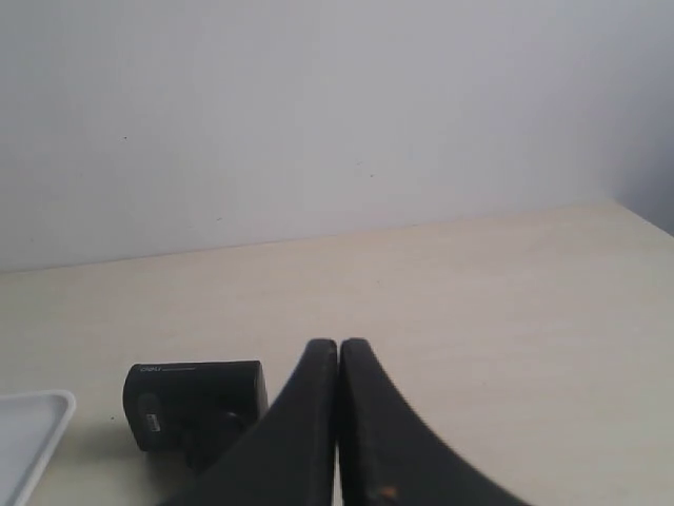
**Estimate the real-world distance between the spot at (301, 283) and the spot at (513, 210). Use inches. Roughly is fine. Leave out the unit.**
12

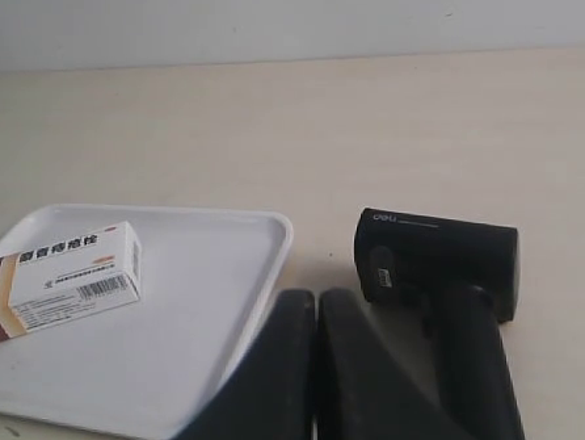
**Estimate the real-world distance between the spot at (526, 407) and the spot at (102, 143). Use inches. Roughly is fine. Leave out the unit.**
18

